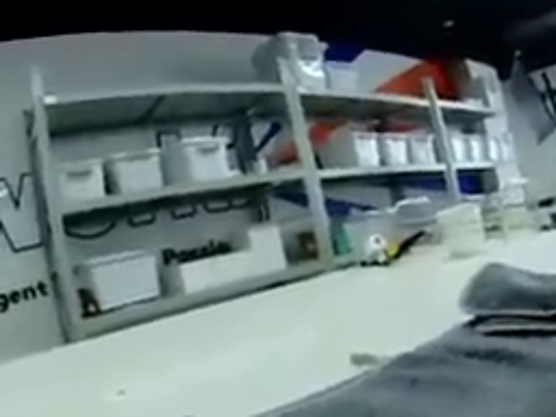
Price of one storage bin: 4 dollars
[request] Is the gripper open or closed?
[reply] Can't tell from this view
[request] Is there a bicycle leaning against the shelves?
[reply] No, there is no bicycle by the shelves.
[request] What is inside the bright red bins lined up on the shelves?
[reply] The bins lined up on the shelves are white, not bright red, and their contents can't be made out.
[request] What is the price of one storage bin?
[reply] 4 dollars
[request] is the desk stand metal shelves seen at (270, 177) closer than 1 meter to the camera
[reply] No.
